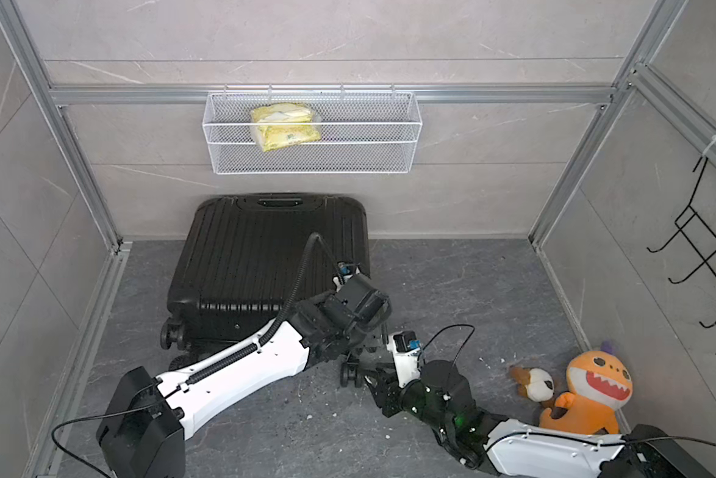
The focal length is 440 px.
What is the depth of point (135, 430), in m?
0.49
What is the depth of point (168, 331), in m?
0.82
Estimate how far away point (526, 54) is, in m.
0.89
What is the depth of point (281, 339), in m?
0.55
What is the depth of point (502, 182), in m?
1.12
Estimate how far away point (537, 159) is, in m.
1.07
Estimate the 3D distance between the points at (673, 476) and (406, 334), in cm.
38.4
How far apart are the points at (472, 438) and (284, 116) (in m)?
0.67
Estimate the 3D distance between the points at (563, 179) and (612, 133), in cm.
14.5
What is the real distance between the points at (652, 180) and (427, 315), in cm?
52.0
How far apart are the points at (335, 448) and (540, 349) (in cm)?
52.6
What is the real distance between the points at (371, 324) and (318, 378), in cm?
36.9
